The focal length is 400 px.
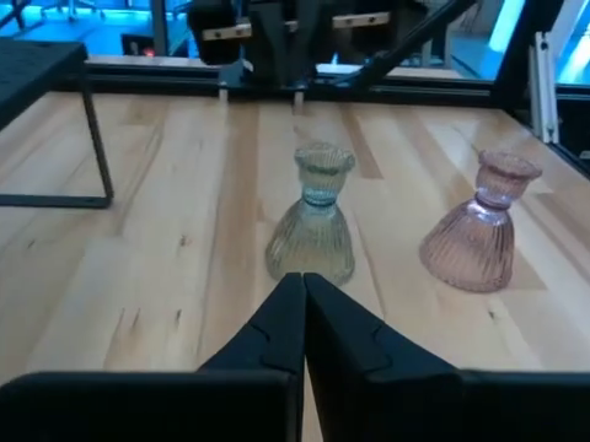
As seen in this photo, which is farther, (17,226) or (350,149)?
(350,149)

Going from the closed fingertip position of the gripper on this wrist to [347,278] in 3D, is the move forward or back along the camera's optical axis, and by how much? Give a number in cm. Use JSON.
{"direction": "forward", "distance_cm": 20.1}

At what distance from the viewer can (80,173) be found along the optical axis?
40.3 cm

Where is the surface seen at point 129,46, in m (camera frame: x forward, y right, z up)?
(2.394, -1.024, 1.084)

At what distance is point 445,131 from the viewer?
1.820 ft

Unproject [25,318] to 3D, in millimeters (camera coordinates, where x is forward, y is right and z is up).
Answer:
(253, -182, -66)

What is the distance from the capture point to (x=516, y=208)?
0.415 meters

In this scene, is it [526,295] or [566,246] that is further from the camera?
[566,246]

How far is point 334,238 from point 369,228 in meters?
0.077

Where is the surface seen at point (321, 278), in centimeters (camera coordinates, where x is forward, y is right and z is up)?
(10.5, 0.7, -1.5)

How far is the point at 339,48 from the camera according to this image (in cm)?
38.4

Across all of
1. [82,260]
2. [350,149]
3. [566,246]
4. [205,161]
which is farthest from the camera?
[350,149]

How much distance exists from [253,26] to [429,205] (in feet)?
0.786

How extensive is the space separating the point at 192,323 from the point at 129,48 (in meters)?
2.602

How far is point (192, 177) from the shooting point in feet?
1.354

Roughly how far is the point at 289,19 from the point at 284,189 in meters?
0.159

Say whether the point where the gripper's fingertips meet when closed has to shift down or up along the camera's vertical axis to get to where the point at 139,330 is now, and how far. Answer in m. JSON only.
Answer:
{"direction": "down", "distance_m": 0.052}

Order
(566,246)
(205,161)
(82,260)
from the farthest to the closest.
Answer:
(205,161) → (566,246) → (82,260)

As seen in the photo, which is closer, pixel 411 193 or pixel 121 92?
pixel 411 193

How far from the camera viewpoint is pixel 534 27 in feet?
1.864

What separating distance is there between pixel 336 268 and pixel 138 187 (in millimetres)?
218

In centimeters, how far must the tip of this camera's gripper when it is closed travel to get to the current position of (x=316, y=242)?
18.7

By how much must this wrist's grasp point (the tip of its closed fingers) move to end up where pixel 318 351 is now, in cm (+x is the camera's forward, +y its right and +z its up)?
(-2.6, 0.2, -0.7)

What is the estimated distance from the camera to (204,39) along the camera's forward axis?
0.372 metres

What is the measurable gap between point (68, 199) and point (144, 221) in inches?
3.30

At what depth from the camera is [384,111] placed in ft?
1.979

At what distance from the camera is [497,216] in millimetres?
301
